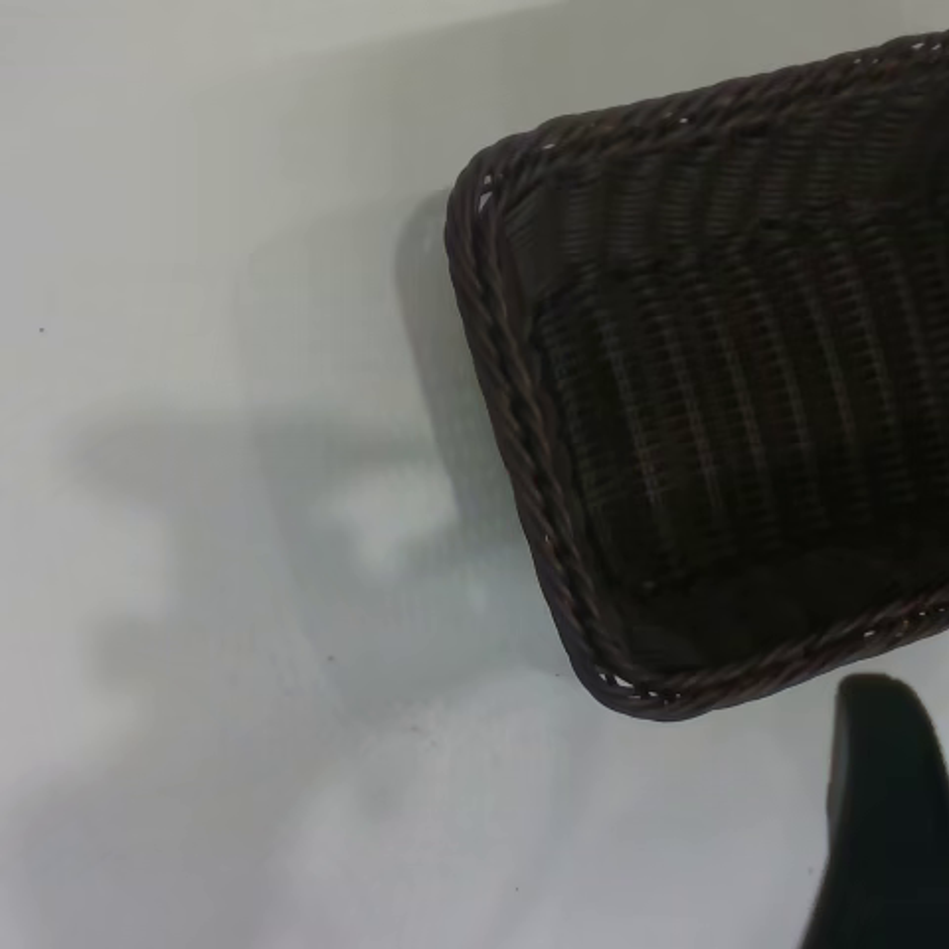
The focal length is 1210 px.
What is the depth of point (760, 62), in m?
0.518
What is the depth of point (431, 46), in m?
0.481
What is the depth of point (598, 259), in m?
0.468
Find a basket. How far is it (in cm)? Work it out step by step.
Pixel: (518, 416)
Opposite edges: (797, 66), (944, 629)
Size in the image = sqrt((944 - 797)**2 + (629 - 66)**2) = 582 px
Actual size ~ 19.7 cm
Depth = focal length * actual size / size in the image = 1210 * 19.7 / 582 = 41.0 cm
